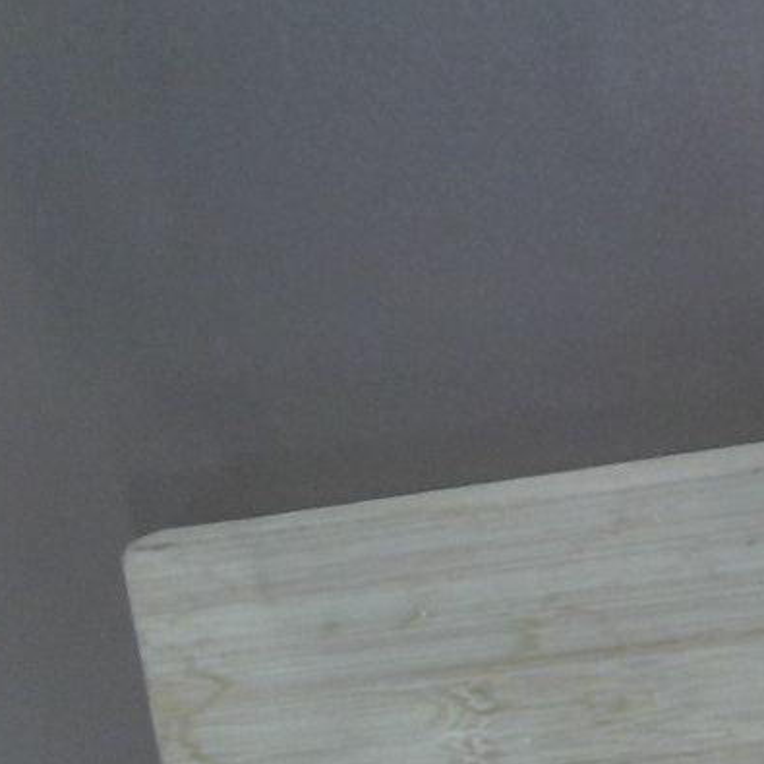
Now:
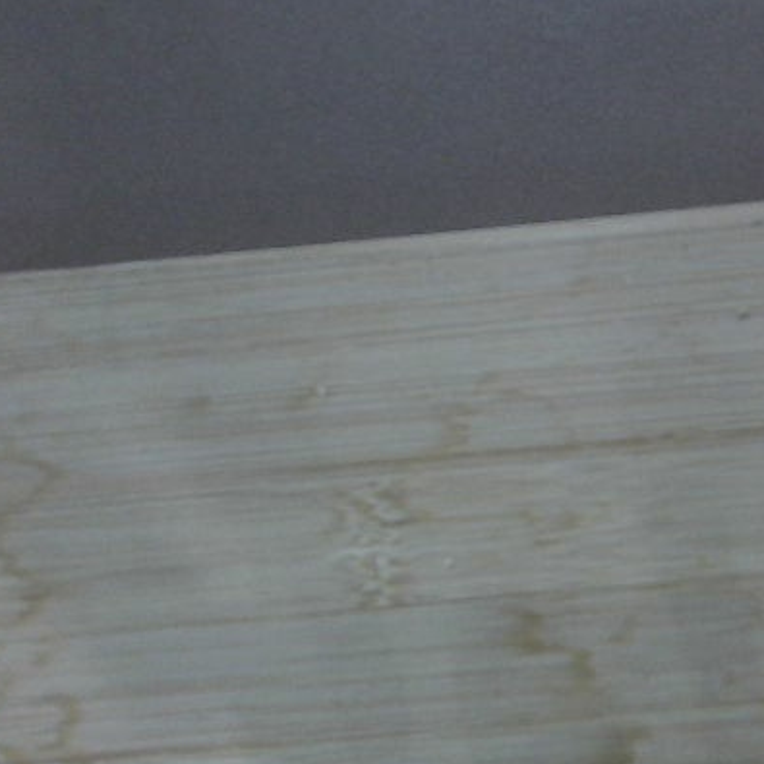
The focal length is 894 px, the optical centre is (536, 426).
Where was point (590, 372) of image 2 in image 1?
[631, 590]
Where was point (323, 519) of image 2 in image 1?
[430, 710]
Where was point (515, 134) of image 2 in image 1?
[562, 390]
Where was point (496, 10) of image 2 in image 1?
[541, 295]
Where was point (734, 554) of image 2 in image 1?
[753, 726]
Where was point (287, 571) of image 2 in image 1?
[405, 751]
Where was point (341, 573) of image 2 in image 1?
[446, 751]
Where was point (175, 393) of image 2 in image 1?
[313, 620]
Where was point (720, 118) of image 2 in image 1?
[726, 369]
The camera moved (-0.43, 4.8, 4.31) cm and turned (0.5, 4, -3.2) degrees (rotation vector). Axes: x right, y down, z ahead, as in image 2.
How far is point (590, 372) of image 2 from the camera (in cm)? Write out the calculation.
In image 1: (631, 590)
Lens distortion: small
Without the rotation = (631, 590) rotated by (-0.5, -4, 3.2) degrees = (559, 601)
Shift in y = 601 - 372 = 229 px
Pixels from centre = 601 - 426 = 175 px
Depth = (focal length × move down - pixels from centre × move ahead) / shift = (894 × 4.8 - 175 × 4.31) / 229 = (4291.2 - 754.25) / 229 = 3536.95 / 229 = 15.4 cm
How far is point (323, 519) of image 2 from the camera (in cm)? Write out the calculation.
In image 1: (430, 710)
Lens distortion: small
Without the rotation = (430, 710) rotated by (-0.5, -4, 3.2) degrees = (349, 714)
Shift in y = 714 - 519 = 195 px
Pixels from centre = 714 - 426 = 288 px
Depth = (focal length × move down - pixels from centre × move ahead) / shift = (894 × 4.8 - 288 × 4.31) / 195 = (4291.2 - 1241.28) / 195 = 3049.92 / 195 = 15.6 cm
